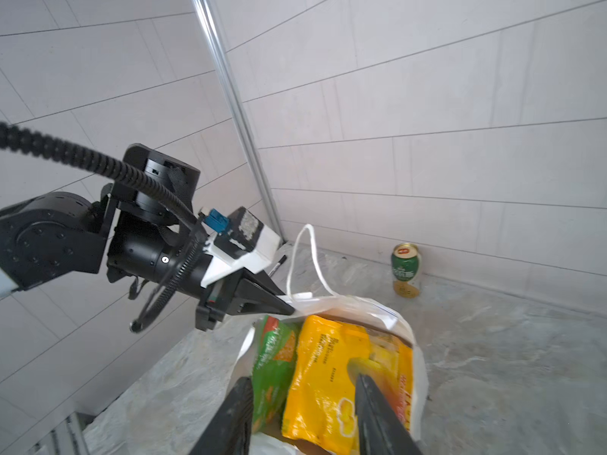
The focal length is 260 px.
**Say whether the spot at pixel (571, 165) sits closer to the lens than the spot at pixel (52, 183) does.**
yep

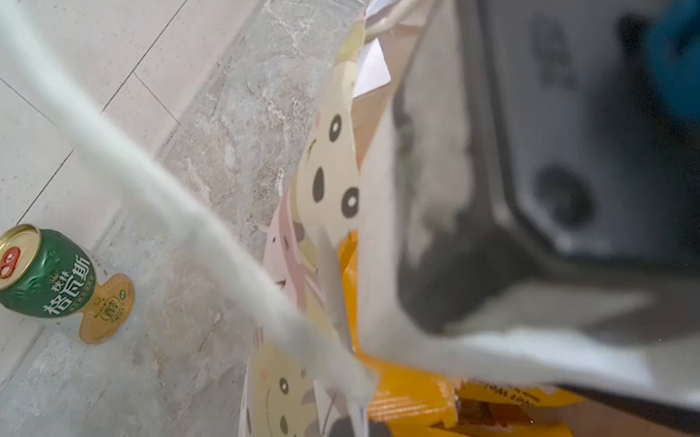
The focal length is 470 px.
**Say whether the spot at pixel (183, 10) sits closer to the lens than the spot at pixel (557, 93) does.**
nope

